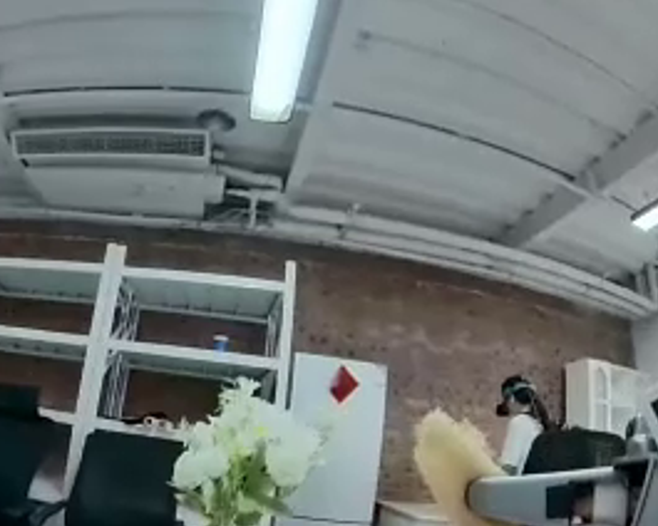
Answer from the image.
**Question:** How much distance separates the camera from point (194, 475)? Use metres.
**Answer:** 0.34 m

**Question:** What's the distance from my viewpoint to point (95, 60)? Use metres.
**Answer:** 1.78 m

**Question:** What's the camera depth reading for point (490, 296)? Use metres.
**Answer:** 3.34 m

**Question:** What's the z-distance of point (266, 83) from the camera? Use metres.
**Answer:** 1.66 m

